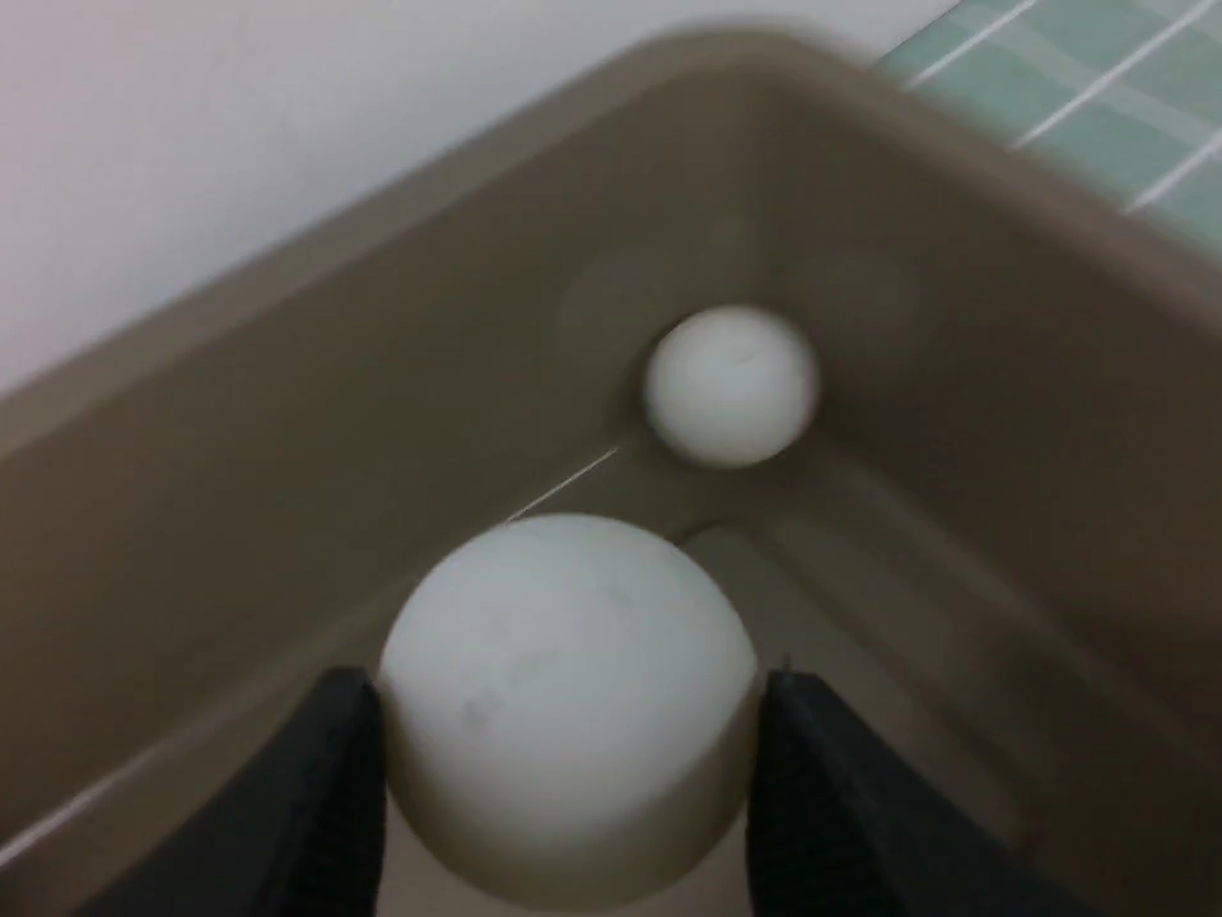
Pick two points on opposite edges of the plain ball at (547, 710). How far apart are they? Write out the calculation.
True span: about 3.6 cm
Endpoints: (384, 703), (752, 720)
Apparent span = sqrt((752 - 384)^2 + (720 - 703)^2) = 368 px
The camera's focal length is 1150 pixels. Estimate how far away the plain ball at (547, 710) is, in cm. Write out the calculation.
Depth = focal length * true span / apparent span = 1150 * 3.6 / 368 = 11.2 cm
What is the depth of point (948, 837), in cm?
8.4
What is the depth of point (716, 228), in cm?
29.2
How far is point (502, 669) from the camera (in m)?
0.11
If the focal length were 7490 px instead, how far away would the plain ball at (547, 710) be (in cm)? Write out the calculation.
Depth = focal length * true span / apparent span = 7490 * 3.6 / 368 = 73.3 cm
